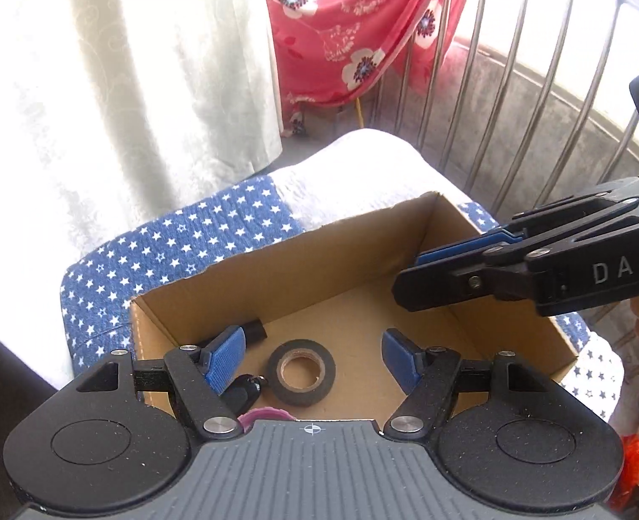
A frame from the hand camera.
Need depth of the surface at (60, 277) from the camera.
Somewhere near 35.7 cm.
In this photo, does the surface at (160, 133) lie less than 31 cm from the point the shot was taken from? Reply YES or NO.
NO
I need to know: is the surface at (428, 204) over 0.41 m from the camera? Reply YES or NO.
NO
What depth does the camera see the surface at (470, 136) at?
That's 105.6 cm.
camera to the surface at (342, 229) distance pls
Around 27.3 cm.
